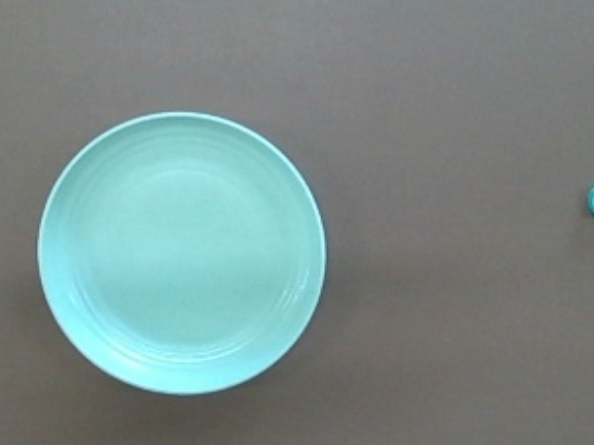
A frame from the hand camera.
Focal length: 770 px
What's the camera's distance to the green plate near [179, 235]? 0.540 m.
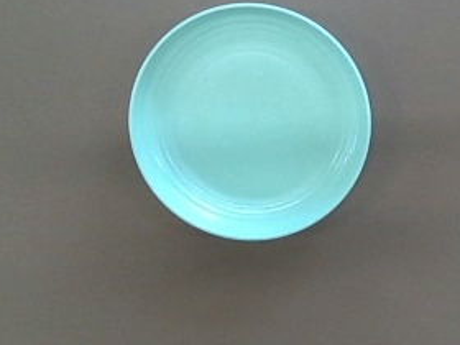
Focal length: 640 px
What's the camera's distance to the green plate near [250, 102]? 0.535 m.
